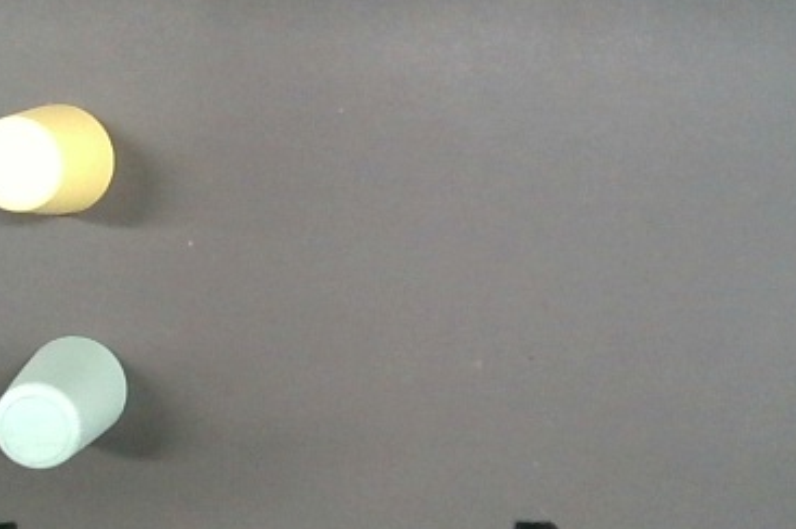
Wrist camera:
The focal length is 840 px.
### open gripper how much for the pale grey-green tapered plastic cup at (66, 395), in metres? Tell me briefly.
About 0.065 m across.

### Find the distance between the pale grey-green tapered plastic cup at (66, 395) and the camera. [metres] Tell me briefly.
0.521 m, roughly.

